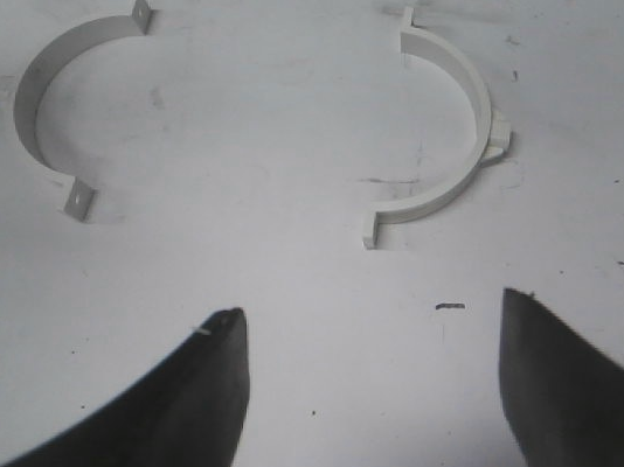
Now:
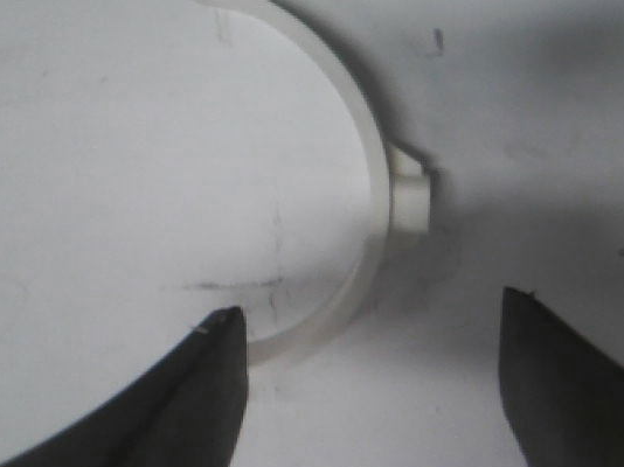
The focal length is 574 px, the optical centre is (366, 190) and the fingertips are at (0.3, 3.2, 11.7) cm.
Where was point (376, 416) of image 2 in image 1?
[468, 266]
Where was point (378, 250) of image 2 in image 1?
[478, 159]
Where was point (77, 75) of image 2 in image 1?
[327, 75]
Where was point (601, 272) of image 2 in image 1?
[605, 191]
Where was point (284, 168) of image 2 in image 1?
[427, 124]
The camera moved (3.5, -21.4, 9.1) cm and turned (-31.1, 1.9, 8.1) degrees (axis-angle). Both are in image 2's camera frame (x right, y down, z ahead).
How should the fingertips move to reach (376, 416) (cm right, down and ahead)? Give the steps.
Same point in image 1: (468, 266)
Lens distortion: small
With the camera's turn undone = (468, 266) rotated by (31.1, -1.9, -8.1) degrees = (443, -75)
Disparity in y = -75 − 416 = -491 px
Pixels from centre = -75 − 190 = -265 px
Depth = (focal length × move down − pixels from centre × move ahead) ÷ disparity = (574 × (-21.4) − (-265) × 9.1) ÷ (-491) = (-12283.6 − (-2411.5)) ÷ (-491) = -9872.1 ÷ (-491) = 20.1 cm
Right of the camera = (x − centre x) × depth ÷ focal length = (376 − 366) × 20.1 ÷ 574 = 0.4 cm
Down from the camera = (y − centre y) × depth ÷ focal length = (416 − 190) × 20.1 ÷ 574 = 7.9 cm
Offset = (right, down, depth) − fingertips = (0.4, 7.9, 20.1) − (0.3, 3.2, 11.7) = (0.1, 4.7, 8.4) cm
Is that point where the fingertips would close? no
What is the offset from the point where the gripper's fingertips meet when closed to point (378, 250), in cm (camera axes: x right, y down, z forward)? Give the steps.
Same point in image 1: (478, 159)
Lens distortion: small
With the camera's turn undone = (478, 159) rotated by (31.1, -1.9, -8.1) degrees = (448, -217)
Disparity in y = -217 − 250 = -467 px
Pixels from centre = -217 − 190 = -407 px
Depth = (focal length × move down − pixels from centre × move ahead) ÷ disparity = (574 × (-21.4) − (-407) × 9.1) ÷ (-467) = (-12283.6 − (-3703.7)) ÷ (-467) = -8579.9 ÷ (-467) = 18.4 cm
Right of the camera = (x − centre x) × depth ÷ focal length = (378 − 366) × 18.4 ÷ 574 = 0.4 cm
Down from the camera = (y − centre y) × depth ÷ focal length = (250 − 190) × 18.4 ÷ 574 = 1.9 cm
Offset = (right, down, depth) − fingertips = (0.4, 1.9, 18.4) − (0.3, 3.2, 11.7) = (0.1, -1.3, 6.7) cm
Is that point where the fingertips would close? no
